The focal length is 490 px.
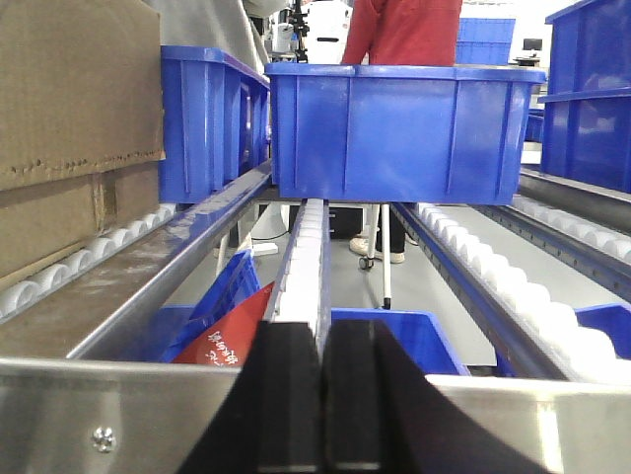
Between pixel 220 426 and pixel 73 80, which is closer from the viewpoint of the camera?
pixel 220 426

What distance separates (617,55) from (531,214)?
0.378 metres

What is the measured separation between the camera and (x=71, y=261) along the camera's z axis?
1.204ft

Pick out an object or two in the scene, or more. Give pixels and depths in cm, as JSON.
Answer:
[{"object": "roller tracks", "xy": [493, 277], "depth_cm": 37.4}]

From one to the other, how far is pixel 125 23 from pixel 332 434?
0.471 m

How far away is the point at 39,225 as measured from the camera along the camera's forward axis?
34.9 centimetres

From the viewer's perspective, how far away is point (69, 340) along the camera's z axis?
0.689 feet

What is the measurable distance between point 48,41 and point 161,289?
0.191 meters

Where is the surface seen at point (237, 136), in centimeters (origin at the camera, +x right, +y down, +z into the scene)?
(-10.8, -11.6, 67.4)

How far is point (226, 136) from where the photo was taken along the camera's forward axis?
61.8 cm

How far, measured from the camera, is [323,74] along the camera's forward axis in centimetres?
61.8

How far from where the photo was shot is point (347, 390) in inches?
3.49

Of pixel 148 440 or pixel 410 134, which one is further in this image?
pixel 410 134

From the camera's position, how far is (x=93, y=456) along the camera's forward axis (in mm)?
162

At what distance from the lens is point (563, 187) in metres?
0.700

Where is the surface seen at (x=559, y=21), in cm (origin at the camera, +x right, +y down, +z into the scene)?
(44.3, -36.2, 89.1)

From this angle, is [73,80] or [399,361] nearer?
[399,361]

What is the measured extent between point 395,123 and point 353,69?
8.8 centimetres
